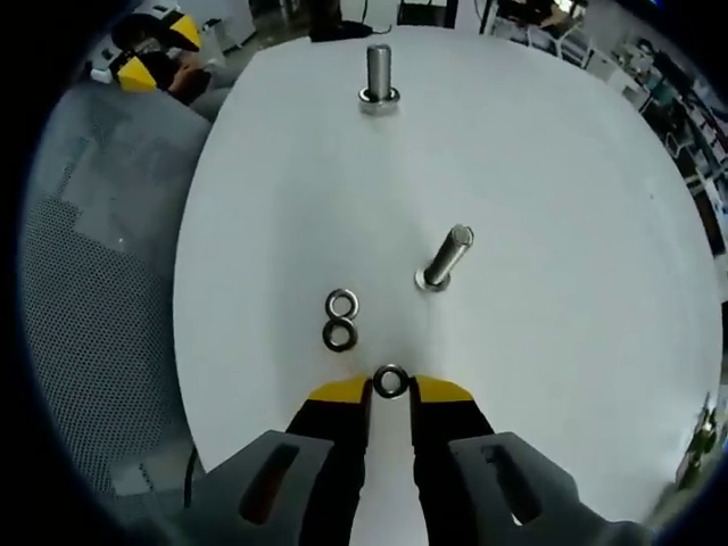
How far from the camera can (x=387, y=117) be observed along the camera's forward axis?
0.593ft

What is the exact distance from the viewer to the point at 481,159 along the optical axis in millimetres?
165

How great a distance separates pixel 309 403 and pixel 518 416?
122 mm

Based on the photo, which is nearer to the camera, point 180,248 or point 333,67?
point 180,248

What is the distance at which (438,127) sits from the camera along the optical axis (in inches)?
6.93

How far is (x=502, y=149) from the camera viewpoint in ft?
0.56

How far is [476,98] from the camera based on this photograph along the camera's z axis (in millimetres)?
195

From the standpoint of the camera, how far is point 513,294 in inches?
5.25

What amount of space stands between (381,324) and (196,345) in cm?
13.1

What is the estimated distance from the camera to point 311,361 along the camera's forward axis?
0.12 meters

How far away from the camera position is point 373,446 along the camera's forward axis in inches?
4.29

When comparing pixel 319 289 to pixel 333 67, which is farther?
pixel 333 67

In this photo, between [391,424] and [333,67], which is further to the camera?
[333,67]

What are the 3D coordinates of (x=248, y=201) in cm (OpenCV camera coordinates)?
(-10.0, -5.3, 15.7)

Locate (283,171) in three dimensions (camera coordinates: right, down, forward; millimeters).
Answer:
(-75, -78, 164)

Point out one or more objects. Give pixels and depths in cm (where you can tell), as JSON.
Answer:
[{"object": "steel washer", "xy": [391, 380], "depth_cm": 12.0}, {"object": "white table", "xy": [546, 205], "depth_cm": 15.3}, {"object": "thin threaded stud", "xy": [446, 257], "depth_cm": 9.4}, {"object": "grey mesh chair", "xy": [91, 284]}]

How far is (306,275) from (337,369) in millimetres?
57
